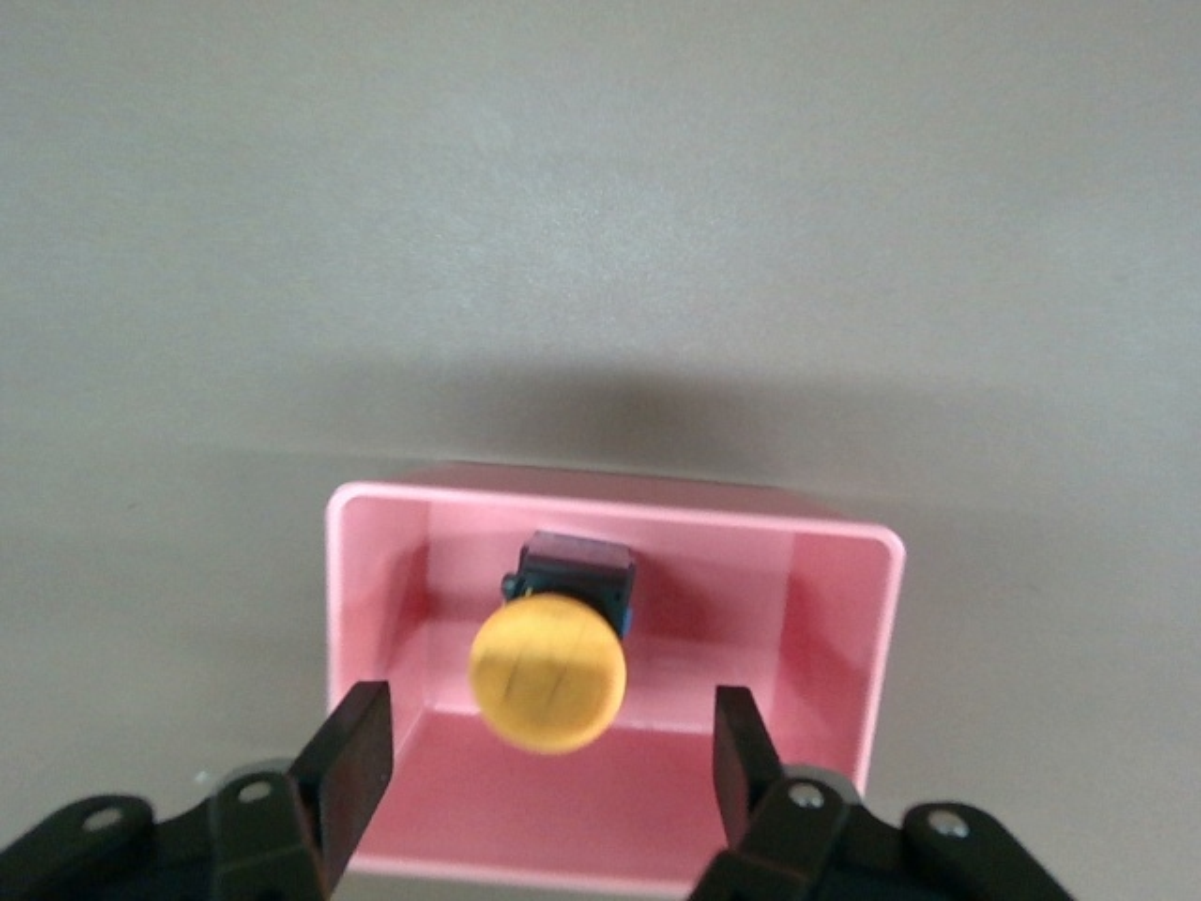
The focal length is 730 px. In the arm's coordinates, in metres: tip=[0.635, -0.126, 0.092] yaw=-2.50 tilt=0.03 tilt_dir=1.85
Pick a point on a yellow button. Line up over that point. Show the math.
Yellow button: pixel (548, 661)
Spot straight below the gripper: (559, 700)
Offset right in the image ≈ -0.003 m
Offset up in the image ≈ 0.010 m
Image right, in the arm's axes = (cos(yaw), sin(yaw)) = (cos(-2.50), sin(-2.50)) = (-0.801, -0.598)
Image up, in the arm's axes = (-sin(yaw), cos(yaw)) = (0.598, -0.801)
Move = offset right × image right + offset up × image up = -0.003 × (-0.801, -0.598) + 0.010 × (0.598, -0.801) = (0.008, -0.006) m
New position = tip + move = (0.635, -0.126) + (0.008, -0.006) = (0.643, -0.132) m
Length of the move = √(0.008² + (-0.006)²) = 0.010 m
Lined up before moving (within 0.02 m)? 0.010 < 0.02, so yes
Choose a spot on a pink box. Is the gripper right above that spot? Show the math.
Pink box: pixel (764, 592)
Spot straight below the gripper: (559, 700)
Offset right in the image ≈ 0.066 m
Offset up in the image ≈ -0.003 m
Image right, in the arm's axes = (cos(yaw), sin(yaw)) = (cos(-2.50), sin(-2.50)) = (-0.801, -0.598)
Image up, in the arm's axes = (-sin(yaw), cos(yaw)) = (0.598, -0.801)
Move = offset right × image right + offset up × image up = 0.066 × (-0.801, -0.598) + (-0.003) × (0.598, -0.801) = (-0.055, -0.037) m
New position = tip + move = (0.635, -0.126) + (-0.055, -0.037) = (0.580, -0.163) m
Length of the move = √((-0.055)² + (-0.037)²) = 0.066 m
Lined up (within 0.02 m)? 0.066 ≥ 0.02, so no
